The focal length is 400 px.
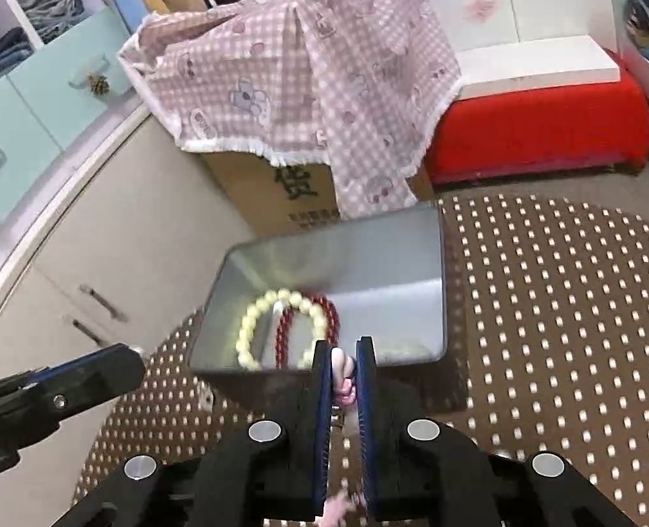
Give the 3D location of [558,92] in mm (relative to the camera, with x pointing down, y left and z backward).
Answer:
(-490, -667, -922)

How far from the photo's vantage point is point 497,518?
0.052m

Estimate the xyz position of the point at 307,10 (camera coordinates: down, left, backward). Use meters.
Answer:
(-0.455, 0.034, -0.614)

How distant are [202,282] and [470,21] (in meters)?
1.216

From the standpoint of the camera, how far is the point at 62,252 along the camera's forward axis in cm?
64.6

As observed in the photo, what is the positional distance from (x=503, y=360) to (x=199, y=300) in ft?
2.884

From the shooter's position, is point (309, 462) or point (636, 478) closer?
point (309, 462)

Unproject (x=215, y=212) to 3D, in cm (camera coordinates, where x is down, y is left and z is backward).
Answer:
(-13.6, 29.5, -103.9)

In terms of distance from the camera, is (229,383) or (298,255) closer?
(229,383)

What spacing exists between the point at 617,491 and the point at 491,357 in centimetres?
10.8

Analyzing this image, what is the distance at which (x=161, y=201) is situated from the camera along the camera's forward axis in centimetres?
87.6

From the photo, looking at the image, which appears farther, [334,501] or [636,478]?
[334,501]

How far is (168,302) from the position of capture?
34.80 inches

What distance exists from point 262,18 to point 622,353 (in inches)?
28.90

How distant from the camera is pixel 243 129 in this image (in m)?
0.814

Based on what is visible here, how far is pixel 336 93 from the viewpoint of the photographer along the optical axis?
66.6 centimetres

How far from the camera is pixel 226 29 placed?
67.9 centimetres

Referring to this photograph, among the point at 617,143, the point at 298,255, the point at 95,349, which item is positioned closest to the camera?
the point at 298,255

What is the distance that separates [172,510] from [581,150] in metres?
1.326

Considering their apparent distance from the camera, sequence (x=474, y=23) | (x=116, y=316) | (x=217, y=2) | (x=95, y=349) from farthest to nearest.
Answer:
(x=474, y=23) → (x=217, y=2) → (x=116, y=316) → (x=95, y=349)

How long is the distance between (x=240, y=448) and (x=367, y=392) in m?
0.034

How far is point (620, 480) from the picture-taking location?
13.1cm

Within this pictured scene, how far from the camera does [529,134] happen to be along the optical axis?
3.414ft
